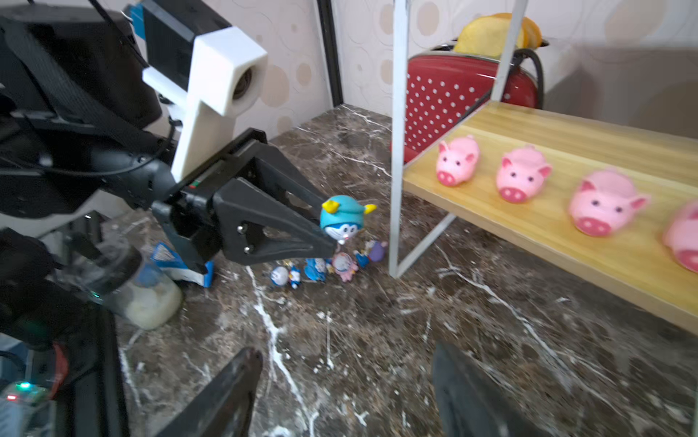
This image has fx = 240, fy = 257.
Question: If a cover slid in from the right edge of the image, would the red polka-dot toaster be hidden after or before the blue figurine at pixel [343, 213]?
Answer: Before.

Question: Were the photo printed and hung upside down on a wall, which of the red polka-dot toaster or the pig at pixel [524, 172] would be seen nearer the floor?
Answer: The red polka-dot toaster.

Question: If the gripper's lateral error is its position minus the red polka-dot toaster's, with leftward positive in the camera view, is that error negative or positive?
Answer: Positive.

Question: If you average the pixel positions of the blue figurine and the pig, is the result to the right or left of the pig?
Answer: Left.

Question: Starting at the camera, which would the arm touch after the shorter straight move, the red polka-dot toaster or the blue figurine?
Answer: The blue figurine.

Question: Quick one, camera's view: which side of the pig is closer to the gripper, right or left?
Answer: Left.

